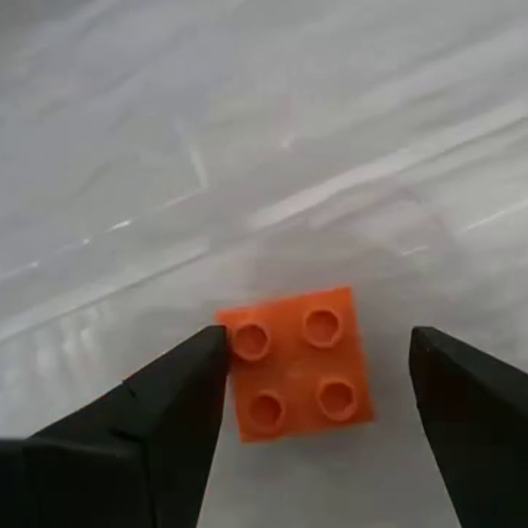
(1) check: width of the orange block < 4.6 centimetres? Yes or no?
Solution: yes
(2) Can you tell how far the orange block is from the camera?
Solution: 10.4 centimetres
